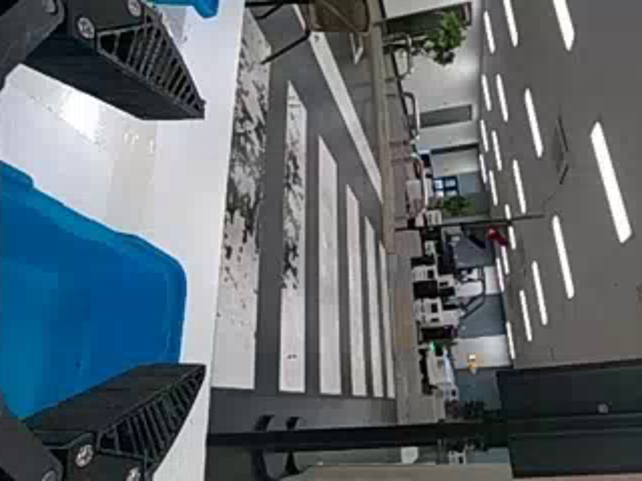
Which has the larger distance to the camera, the spot at x=560, y=99 or the spot at x=275, y=355?
spot at x=560, y=99
What's the camera's distance to the spot at x=370, y=431 in m?
1.47
Could you estimate how far the spot at x=277, y=209 is from the camera in m?
2.83
Would you say the spot at x=277, y=359 is behind the spot at x=17, y=187, depth-wise, from the camera's view? (yes/no)
Yes.
Could you estimate how far the spot at x=344, y=187 is from the camera in m?
4.64
need distance the spot at x=344, y=187 to the spot at x=17, y=187
In m, please.
4.42
